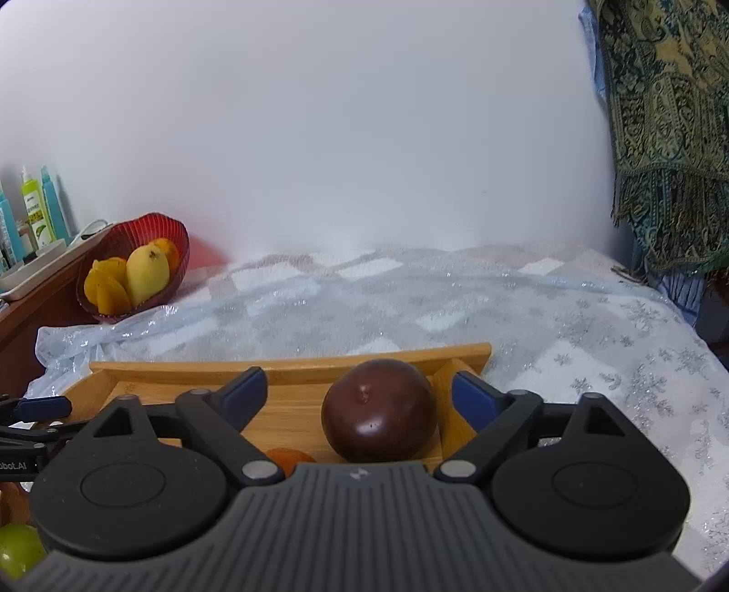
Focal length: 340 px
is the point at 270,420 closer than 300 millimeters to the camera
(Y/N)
Y
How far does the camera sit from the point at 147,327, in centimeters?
Roughly 35.3 centimeters
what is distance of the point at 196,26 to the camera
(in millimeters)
Roughly 378 millimeters
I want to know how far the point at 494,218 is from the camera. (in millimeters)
Roughly 497 millimeters
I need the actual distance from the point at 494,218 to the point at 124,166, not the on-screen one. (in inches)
Roughly 27.0 inches
